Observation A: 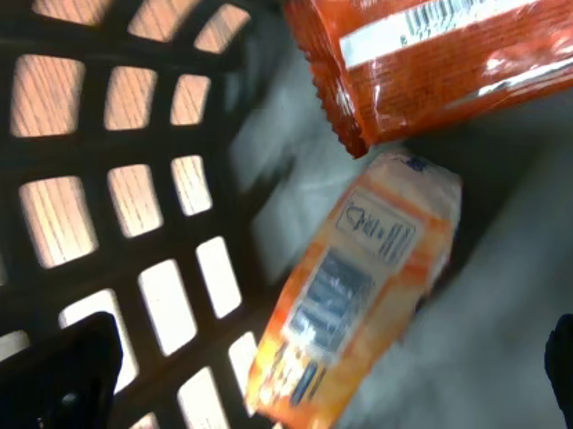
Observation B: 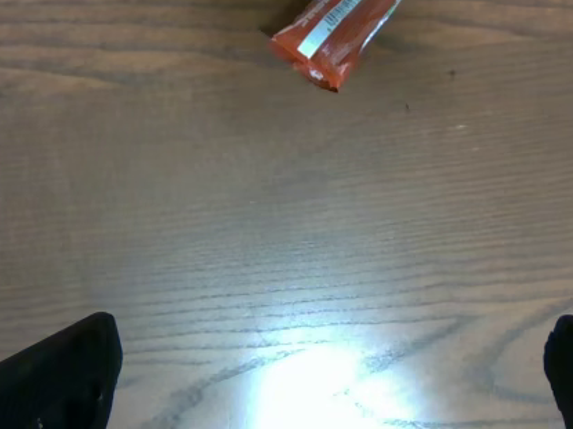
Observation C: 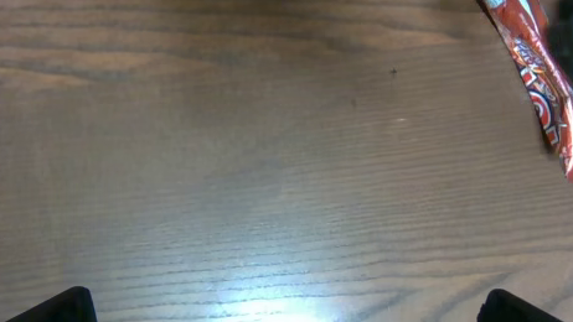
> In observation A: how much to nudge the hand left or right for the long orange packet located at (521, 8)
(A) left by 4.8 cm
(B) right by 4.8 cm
(B)
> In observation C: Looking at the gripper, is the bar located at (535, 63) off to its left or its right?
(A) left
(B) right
(B)
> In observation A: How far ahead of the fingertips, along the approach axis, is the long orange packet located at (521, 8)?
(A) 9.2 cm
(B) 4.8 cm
(B)
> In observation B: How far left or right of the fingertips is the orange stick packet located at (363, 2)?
right by 2.0 cm
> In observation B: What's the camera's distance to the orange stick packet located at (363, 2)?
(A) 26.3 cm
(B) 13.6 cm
(A)
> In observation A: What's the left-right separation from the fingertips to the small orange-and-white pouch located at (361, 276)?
right by 0.8 cm
